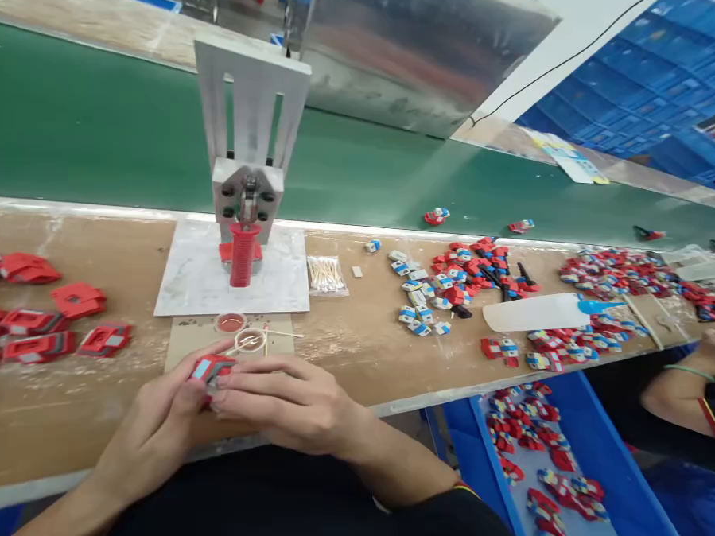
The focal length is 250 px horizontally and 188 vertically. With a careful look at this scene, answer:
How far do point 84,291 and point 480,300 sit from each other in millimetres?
663

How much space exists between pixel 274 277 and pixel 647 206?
7.805 ft

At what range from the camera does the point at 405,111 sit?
2.573 feet

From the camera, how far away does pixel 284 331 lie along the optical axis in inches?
14.11

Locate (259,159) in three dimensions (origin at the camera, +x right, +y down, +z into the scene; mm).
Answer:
(-92, -133, 220)

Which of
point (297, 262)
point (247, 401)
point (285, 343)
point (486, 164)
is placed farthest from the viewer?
point (486, 164)

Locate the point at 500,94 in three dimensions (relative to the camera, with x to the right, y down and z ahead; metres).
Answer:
(0.644, -1.050, 1.170)

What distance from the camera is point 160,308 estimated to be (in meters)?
0.300

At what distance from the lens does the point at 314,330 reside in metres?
0.381

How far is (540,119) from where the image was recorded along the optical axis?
176.2cm

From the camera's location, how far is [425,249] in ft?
1.879

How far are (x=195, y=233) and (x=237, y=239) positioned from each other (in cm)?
20.3

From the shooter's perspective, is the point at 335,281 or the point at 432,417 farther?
the point at 432,417

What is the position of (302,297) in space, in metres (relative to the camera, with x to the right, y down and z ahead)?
(-0.087, 0.060, 0.379)

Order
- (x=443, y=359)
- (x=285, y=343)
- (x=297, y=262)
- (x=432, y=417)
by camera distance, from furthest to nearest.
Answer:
(x=432, y=417), (x=443, y=359), (x=297, y=262), (x=285, y=343)

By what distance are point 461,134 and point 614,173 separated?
1353 millimetres

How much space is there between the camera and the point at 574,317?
0.423 metres

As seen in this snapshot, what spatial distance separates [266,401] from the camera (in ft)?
0.533

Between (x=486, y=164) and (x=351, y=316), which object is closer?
(x=351, y=316)

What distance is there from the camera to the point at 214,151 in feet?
0.668

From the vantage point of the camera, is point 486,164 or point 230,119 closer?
point 230,119

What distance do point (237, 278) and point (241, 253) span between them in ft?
0.128

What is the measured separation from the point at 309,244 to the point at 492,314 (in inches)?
16.00
